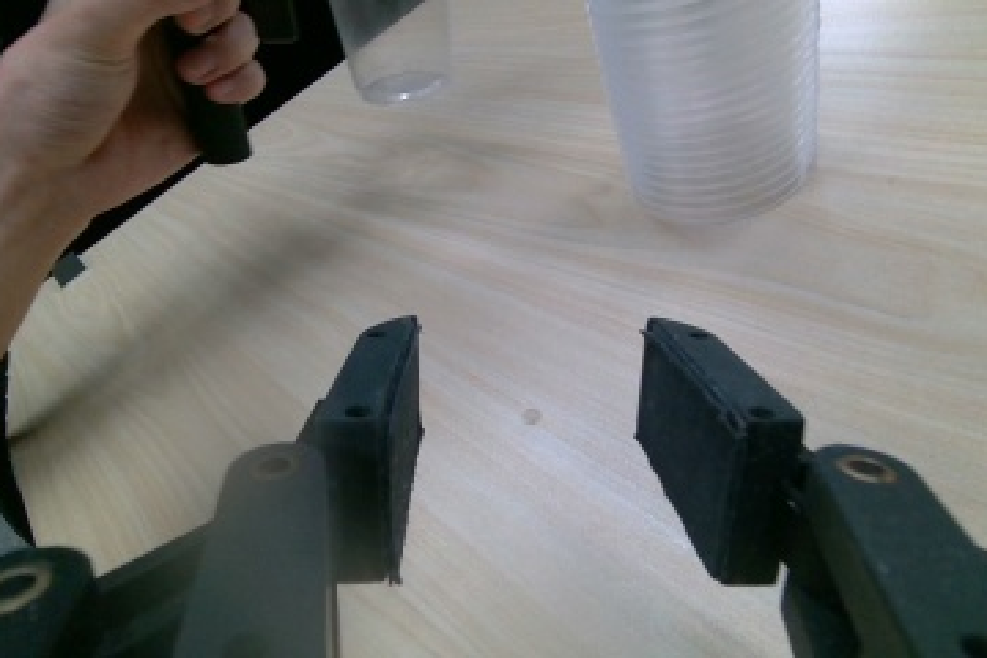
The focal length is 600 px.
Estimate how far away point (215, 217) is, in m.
0.393
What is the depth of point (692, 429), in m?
0.084
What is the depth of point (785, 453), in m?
0.071
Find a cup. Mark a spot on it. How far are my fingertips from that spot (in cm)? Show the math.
Where the fingertips would meet: at (526, 363), depth ≈ 11.2 cm
Cup: at (708, 61), depth ≈ 18.0 cm
Ahead = object depth - fingertip depth = 18.0 - 11.2 = 6.8 cm
Right of the fingertips ≈ 6.1 cm
Down from the fingertips ≈ -8.7 cm
Total distance = √(ahead² + right² + down²) = √(6.8² + 6.1² + (-8.7)²) = 12.6 cm
